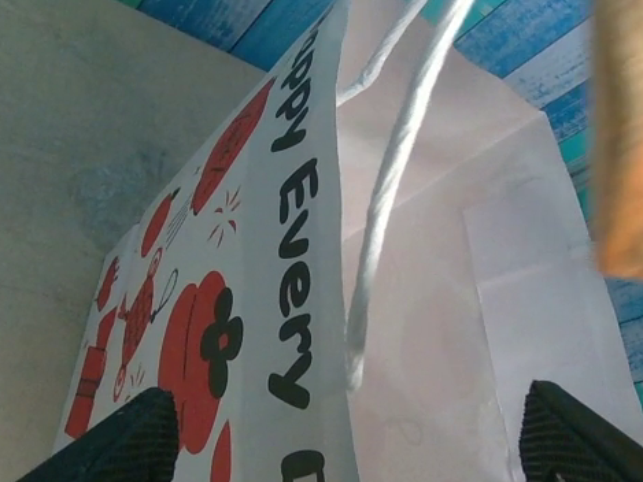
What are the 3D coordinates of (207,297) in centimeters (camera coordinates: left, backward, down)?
(3.6, -17.3, 1.8)

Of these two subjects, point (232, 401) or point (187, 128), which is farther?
point (187, 128)

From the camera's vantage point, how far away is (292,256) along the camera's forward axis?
137mm

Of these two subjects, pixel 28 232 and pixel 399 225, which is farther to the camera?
pixel 28 232

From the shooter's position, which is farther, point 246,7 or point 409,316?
point 246,7

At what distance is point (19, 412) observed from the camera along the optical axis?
29.7 cm

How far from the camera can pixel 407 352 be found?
0.880 feet

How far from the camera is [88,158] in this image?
38.2cm

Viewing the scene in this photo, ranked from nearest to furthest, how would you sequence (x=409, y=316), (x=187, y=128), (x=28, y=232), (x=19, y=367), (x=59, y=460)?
(x=59, y=460), (x=409, y=316), (x=19, y=367), (x=28, y=232), (x=187, y=128)

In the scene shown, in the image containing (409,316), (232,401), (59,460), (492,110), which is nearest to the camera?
(59,460)

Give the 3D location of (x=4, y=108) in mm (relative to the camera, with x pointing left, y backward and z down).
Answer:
(208, -356, -87)

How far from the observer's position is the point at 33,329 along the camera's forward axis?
31.7cm

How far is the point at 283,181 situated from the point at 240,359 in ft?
0.164

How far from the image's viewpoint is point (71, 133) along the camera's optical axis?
0.381 m

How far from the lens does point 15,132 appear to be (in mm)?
355

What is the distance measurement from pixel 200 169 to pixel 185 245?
0.038 m

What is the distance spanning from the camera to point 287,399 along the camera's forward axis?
0.122 m

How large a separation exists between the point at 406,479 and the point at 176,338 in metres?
0.137

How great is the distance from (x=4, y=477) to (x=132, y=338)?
4.97 inches

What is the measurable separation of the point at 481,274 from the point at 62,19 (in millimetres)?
367

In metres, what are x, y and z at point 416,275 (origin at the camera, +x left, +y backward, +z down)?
(-0.049, -0.274, 0.018)

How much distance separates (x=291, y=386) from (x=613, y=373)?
130mm

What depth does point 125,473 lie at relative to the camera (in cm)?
7.7
